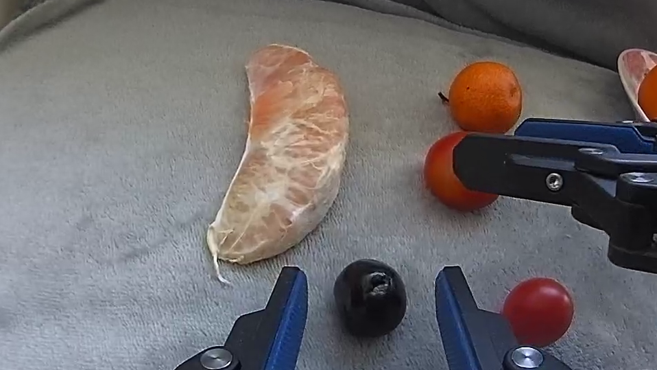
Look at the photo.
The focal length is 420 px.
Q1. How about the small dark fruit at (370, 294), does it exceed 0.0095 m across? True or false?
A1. true

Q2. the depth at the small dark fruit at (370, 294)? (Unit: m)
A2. 0.118 m

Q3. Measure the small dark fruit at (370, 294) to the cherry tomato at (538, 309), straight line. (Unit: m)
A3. 0.055 m

